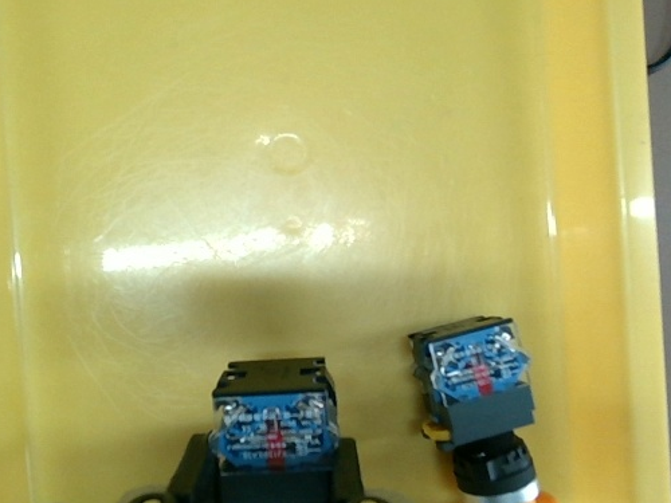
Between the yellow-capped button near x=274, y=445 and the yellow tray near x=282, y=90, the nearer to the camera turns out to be the yellow-capped button.
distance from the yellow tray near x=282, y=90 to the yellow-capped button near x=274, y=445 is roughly 13.5 centimetres
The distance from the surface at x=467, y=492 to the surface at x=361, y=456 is 4.3 centimetres.
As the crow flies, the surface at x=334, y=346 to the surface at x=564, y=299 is 9.7 centimetres.
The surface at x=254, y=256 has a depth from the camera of 20.5 centimetres.
